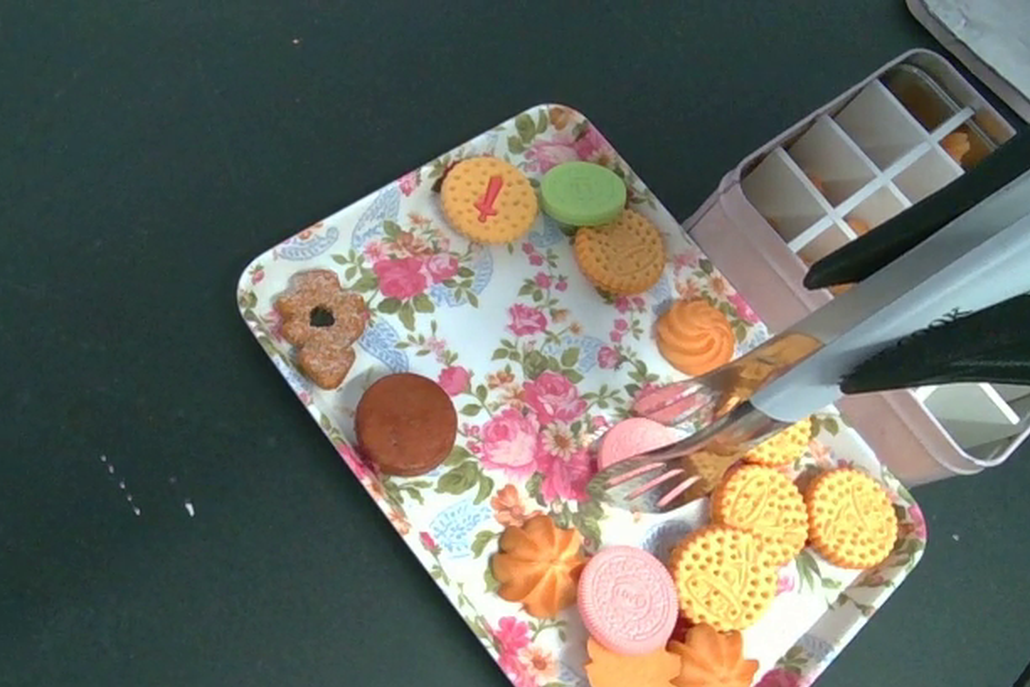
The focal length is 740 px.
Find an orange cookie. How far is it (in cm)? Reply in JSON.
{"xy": [847, 500], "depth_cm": 35.0}
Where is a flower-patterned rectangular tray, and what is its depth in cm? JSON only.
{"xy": [490, 319], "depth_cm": 35.3}
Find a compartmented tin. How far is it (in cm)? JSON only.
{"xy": [887, 143], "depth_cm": 39.6}
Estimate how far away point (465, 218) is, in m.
0.352
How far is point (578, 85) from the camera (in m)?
0.414
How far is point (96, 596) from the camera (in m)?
0.285
